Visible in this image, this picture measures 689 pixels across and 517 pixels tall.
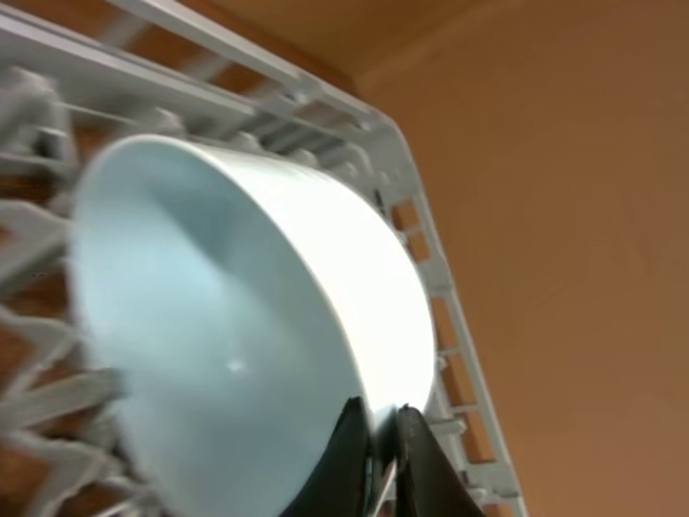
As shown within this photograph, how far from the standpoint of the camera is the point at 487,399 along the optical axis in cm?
41.1

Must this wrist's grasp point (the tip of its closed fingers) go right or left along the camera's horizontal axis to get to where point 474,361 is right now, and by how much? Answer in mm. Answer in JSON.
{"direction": "right", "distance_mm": 110}

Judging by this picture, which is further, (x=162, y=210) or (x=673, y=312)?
(x=673, y=312)

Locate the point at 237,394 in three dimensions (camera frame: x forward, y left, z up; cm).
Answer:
(14.2, 3.2, -4.0)

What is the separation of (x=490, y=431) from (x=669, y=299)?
0.261 m

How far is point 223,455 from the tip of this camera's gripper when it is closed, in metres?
0.063

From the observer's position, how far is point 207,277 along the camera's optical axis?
141 mm

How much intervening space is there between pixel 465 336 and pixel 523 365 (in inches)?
7.73

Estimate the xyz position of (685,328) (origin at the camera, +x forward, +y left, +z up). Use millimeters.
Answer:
(473, -369, -76)

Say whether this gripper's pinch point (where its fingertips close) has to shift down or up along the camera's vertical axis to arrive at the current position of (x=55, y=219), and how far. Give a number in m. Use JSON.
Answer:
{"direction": "up", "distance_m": 0.052}

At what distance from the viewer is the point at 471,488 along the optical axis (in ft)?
1.321

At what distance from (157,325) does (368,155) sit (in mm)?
338

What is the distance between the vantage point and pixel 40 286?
0.748 feet

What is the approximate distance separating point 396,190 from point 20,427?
336mm

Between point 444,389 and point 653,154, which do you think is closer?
point 444,389

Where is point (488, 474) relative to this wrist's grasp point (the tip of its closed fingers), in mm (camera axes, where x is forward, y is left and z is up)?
(307, -120, -157)

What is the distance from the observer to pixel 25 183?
240mm

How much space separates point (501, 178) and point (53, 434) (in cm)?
51.0

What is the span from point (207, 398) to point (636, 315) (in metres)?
0.513

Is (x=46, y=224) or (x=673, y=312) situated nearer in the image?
(x=46, y=224)

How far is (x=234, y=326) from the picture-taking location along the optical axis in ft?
0.467

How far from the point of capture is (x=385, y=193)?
448mm

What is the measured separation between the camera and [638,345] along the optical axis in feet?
1.637

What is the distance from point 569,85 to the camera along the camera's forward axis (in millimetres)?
518

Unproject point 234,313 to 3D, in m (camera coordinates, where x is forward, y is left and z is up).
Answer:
(0.142, 0.032, -0.016)

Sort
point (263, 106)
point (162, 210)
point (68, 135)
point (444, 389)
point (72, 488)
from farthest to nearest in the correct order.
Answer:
1. point (444, 389)
2. point (263, 106)
3. point (68, 135)
4. point (72, 488)
5. point (162, 210)

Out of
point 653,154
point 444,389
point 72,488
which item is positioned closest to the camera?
point 72,488
